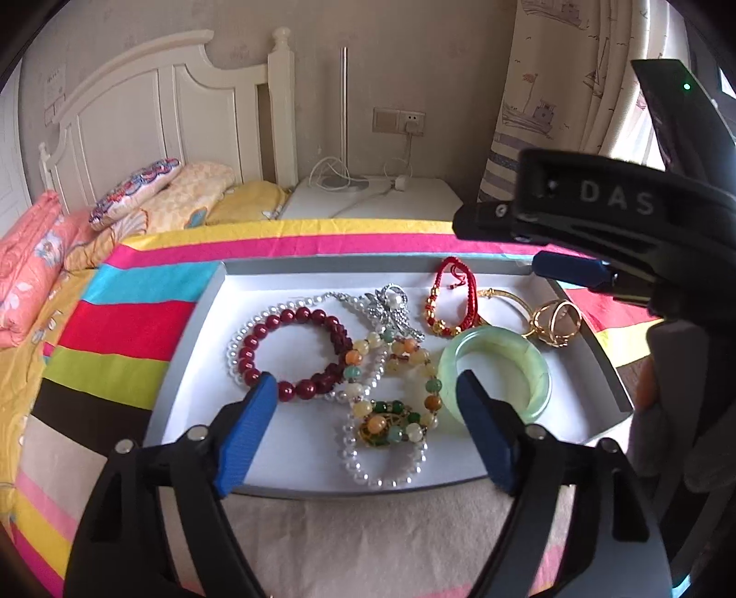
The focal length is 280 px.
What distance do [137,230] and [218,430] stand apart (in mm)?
755

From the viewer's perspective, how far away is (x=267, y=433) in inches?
5.61

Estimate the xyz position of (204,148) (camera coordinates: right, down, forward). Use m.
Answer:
(-0.585, -0.555, 0.788)

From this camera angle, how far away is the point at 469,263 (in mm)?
235

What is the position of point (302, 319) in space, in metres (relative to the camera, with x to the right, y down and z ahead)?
(-0.047, 0.012, 0.203)

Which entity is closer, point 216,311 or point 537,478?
point 537,478

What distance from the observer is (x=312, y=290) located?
23.0 cm

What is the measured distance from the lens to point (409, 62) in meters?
0.67

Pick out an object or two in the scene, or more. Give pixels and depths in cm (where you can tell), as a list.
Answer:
- green jade bangle (497,373)
- silver brooch (391,308): 20.9 cm
- red cord bracelet (453,299)
- pearl strand (381,483)
- mixed-colour bead bracelet (396,368)
- dark red bead bracelet (295,354)

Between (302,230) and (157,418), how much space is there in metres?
0.26

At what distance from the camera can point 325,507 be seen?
0.380 feet

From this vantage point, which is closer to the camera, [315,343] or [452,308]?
[315,343]

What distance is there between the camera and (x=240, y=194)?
31.21 inches

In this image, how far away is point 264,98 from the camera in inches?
27.88

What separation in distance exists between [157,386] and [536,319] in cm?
29.4

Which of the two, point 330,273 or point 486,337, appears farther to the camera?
point 330,273

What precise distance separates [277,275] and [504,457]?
21.0 cm

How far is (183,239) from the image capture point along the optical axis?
0.31 metres
